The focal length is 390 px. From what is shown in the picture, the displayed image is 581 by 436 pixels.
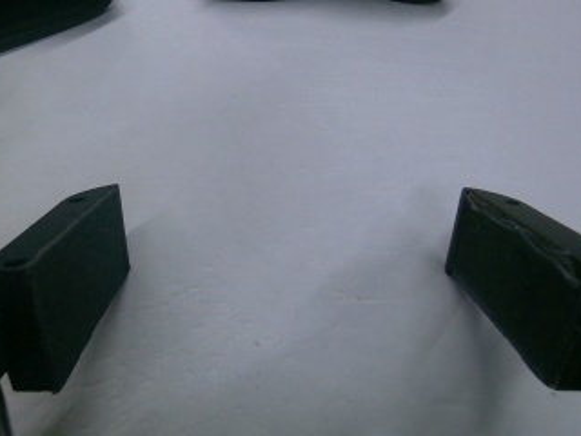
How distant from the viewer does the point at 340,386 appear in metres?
0.088

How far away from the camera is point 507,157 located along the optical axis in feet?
0.390

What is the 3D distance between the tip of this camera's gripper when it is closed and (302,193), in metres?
0.014

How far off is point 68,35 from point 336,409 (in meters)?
0.141

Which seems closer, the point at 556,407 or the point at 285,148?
the point at 556,407

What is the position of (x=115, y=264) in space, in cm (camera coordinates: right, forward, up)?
(-3.8, 8.3, -1.0)

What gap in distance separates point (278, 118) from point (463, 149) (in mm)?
55

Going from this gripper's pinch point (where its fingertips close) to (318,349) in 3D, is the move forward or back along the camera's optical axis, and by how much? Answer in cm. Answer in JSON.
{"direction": "back", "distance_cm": 2.2}

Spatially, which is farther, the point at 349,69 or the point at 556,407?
the point at 349,69

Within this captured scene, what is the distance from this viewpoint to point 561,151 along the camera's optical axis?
121mm

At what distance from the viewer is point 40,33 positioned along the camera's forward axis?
125 millimetres

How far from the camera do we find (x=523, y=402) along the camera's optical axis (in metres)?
0.090

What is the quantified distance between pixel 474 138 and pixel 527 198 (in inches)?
0.89

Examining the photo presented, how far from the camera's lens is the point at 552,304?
0.218 feet

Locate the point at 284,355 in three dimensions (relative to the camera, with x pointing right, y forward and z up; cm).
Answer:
(-0.2, 9.0, -3.1)

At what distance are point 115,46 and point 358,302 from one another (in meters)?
0.112

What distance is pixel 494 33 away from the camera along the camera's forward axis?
0.142 metres

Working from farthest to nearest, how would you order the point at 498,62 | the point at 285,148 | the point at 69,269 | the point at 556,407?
the point at 498,62
the point at 285,148
the point at 556,407
the point at 69,269

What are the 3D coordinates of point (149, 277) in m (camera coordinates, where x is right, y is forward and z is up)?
(-0.035, 0.095, -0.015)

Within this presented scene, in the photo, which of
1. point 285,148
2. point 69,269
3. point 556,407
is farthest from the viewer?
point 285,148

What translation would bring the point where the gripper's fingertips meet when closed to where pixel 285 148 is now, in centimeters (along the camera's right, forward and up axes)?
(-0.4, 0.1, 2.7)

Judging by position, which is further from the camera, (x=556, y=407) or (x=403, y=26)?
(x=403, y=26)

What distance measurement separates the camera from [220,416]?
83mm

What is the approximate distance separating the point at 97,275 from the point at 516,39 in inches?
6.00

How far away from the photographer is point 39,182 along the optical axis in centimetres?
10.4

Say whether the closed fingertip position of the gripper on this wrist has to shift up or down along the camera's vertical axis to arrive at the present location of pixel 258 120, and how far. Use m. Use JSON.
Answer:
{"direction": "up", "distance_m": 0.036}

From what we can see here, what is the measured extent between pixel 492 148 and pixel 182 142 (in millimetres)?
91
